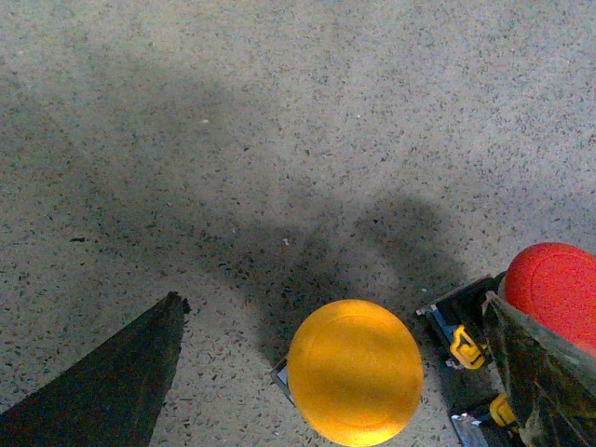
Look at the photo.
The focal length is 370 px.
Does point (318, 336) appear deeper in the image than point (507, 99)? Answer yes or no.

No.

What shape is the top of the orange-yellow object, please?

Its top is round.

Judging by depth only, is the grey speckled table at pixel (279, 121) nearer to the viewer than point (565, 75)? Answer yes or no.

Yes.

Checking: how far is the red-capped button at pixel (556, 291) from my camera right now? Measure in inches.

Around 4.3 inches.

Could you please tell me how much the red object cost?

I'm sorry, but the photo can't show how much the red object cost.

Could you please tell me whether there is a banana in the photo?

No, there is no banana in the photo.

